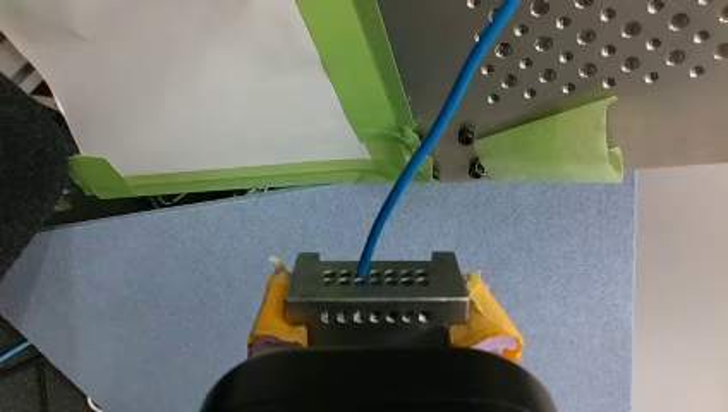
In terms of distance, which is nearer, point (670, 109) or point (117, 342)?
point (670, 109)

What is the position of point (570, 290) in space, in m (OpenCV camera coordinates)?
(0.178, 0.061, 0.451)

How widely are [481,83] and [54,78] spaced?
323 millimetres

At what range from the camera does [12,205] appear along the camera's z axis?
15.96 inches

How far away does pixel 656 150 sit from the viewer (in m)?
0.308

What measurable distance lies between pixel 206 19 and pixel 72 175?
0.259 metres

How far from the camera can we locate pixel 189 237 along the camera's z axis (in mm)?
473

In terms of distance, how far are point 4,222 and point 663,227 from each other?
54.6cm

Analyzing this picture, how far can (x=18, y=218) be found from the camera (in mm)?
409

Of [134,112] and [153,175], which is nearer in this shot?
[134,112]

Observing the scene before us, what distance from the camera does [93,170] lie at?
47.0cm

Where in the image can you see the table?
(600, 52)

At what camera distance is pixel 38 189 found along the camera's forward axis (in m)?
0.420

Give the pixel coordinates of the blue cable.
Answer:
(411, 163)

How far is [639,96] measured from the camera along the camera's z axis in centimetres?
28.3

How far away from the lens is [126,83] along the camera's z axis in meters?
0.376

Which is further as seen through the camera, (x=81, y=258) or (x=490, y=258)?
(x=81, y=258)

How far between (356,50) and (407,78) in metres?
0.034

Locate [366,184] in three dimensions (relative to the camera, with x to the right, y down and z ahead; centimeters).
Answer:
(0.0, -2.9, 40.8)
